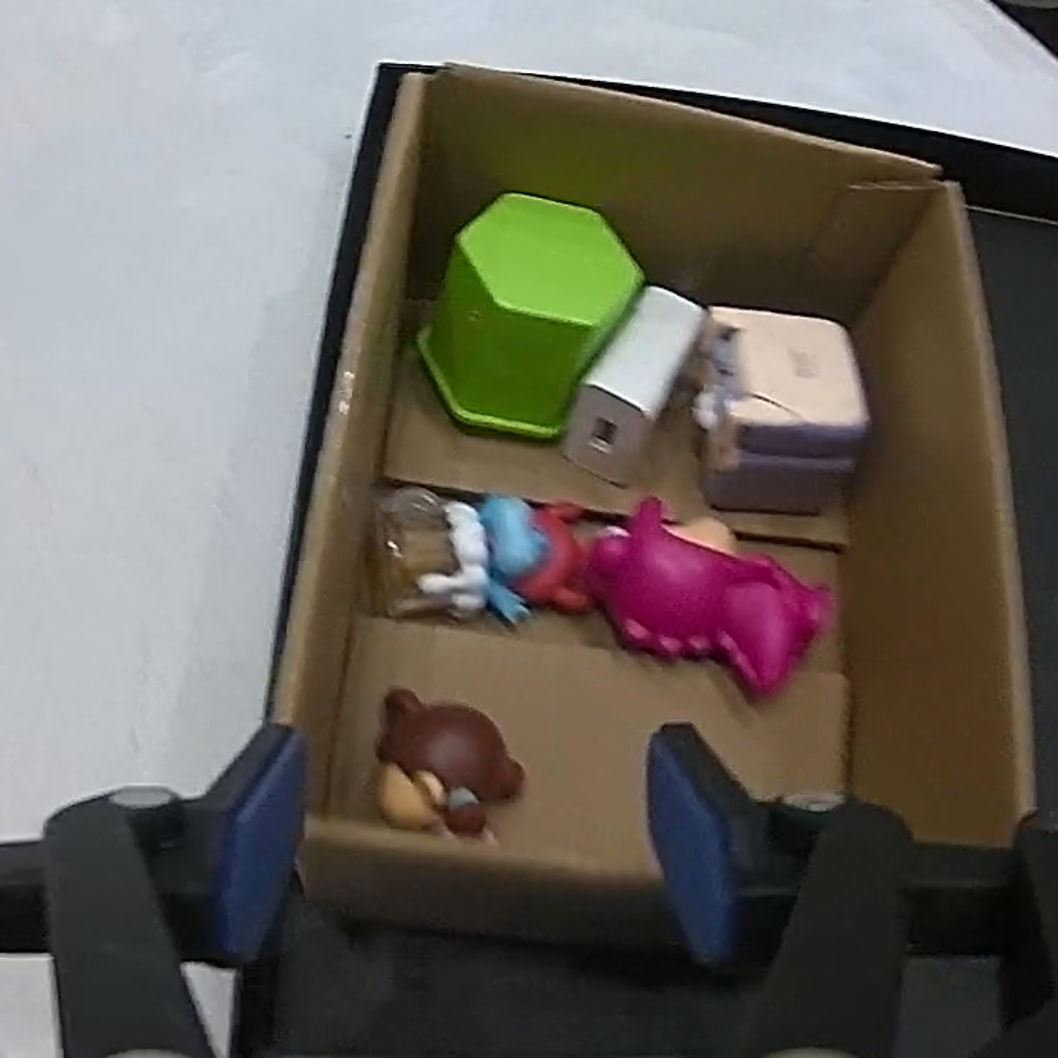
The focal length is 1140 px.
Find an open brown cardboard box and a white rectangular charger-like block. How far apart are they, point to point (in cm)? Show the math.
Open brown cardboard box: pixel (953, 532), depth ≈ 25.8 cm
White rectangular charger-like block: pixel (636, 395), depth ≈ 29.8 cm
Gap in the image plane ≈ 8.1 cm
Depth gap = 29.8 - 25.8 = 4.0 cm
Distance = √(gap in the image plane² + depth gap²) = √(8.1² + 4.0²) = 9.0 cm
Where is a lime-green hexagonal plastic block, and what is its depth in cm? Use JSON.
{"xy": [534, 327], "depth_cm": 29.0}
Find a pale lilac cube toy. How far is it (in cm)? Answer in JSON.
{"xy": [785, 410], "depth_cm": 29.1}
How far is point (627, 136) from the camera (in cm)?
29.0
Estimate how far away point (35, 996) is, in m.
0.25
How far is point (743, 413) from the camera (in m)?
0.29
